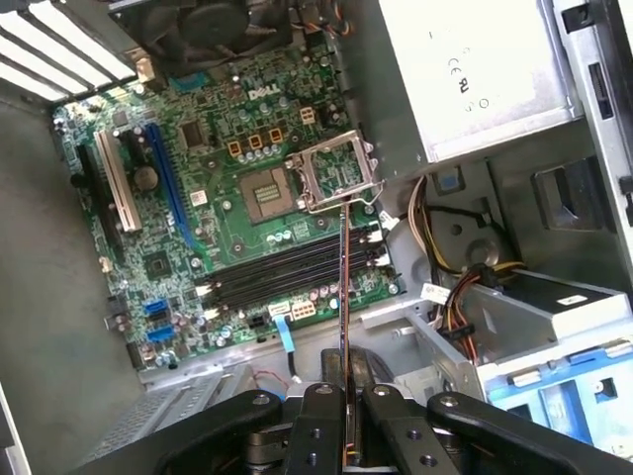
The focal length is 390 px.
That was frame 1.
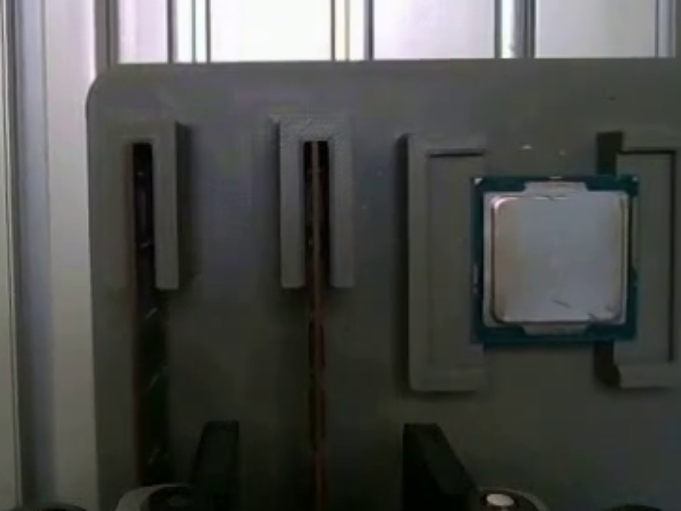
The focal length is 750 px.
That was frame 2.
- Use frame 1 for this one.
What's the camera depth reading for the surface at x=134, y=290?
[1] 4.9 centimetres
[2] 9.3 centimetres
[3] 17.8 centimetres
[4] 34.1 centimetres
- 4
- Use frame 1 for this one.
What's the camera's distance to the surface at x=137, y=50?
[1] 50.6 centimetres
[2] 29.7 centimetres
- 2
